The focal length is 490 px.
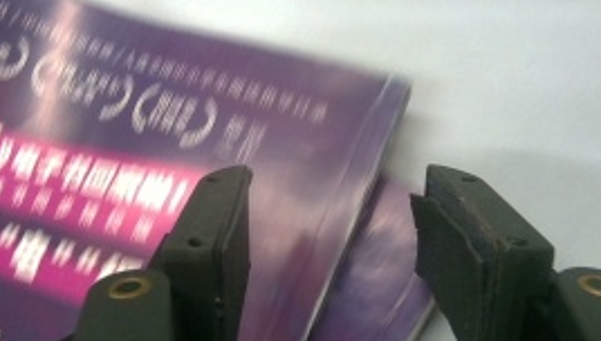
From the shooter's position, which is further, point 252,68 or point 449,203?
point 252,68

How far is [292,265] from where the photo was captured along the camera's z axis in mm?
121

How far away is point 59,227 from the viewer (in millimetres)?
139

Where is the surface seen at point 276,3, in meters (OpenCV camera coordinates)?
(-0.008, -0.059, 0.173)

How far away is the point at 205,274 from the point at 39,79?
4.92 inches

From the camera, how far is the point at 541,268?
69mm

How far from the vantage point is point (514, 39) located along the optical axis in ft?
0.456

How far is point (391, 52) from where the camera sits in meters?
0.150

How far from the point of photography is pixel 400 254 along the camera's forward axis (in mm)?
118

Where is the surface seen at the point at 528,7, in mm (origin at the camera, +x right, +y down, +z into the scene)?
(66, -47, 141)

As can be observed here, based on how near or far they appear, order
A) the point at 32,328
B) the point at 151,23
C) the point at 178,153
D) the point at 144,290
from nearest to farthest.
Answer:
the point at 144,290 → the point at 32,328 → the point at 178,153 → the point at 151,23

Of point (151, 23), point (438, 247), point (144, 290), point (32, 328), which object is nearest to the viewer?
point (144, 290)

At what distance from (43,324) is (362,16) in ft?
0.416

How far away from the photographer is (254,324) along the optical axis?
118 millimetres

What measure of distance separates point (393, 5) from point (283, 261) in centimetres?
9.0

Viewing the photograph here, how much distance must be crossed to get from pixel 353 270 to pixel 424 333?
2.3cm

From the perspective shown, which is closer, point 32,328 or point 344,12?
point 32,328

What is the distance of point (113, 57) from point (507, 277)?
0.447ft

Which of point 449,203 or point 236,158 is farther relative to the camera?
point 236,158

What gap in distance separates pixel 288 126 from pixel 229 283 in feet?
0.215

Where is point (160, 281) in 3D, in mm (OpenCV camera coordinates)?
(-20, 16, 68)

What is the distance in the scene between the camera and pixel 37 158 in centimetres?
15.0

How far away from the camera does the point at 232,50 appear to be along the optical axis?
14.6cm
